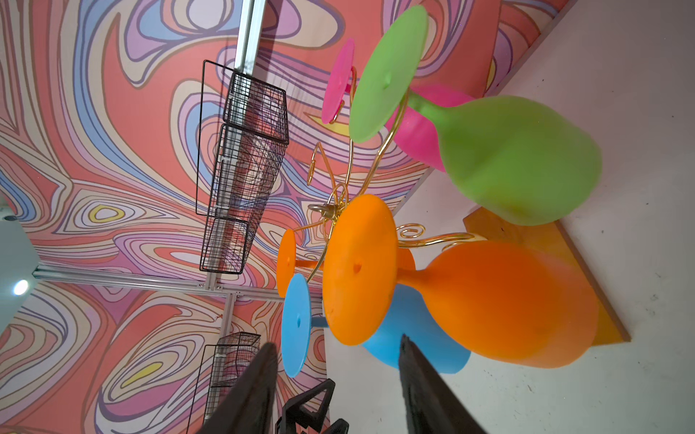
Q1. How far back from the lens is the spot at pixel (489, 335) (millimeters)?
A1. 150 millimetres.

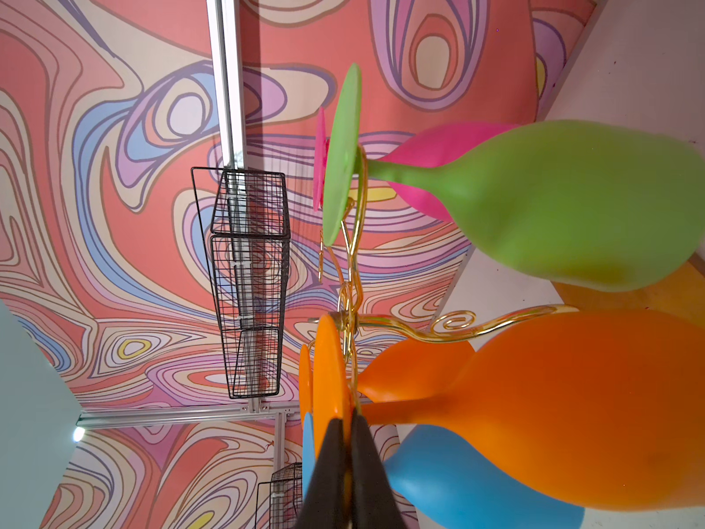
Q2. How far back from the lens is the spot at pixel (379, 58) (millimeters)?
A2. 404 millimetres.

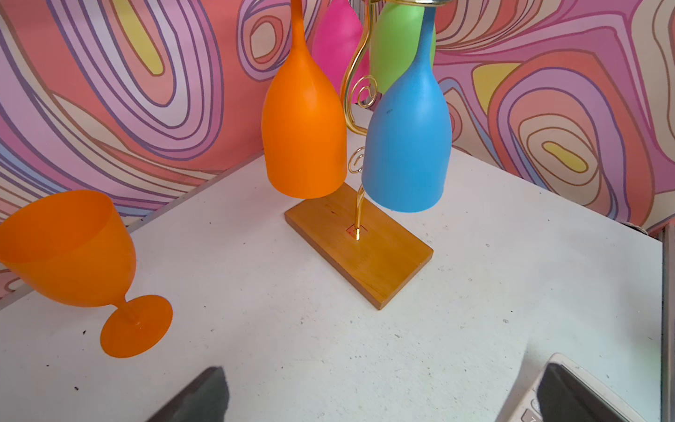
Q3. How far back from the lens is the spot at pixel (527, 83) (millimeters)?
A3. 560 millimetres.

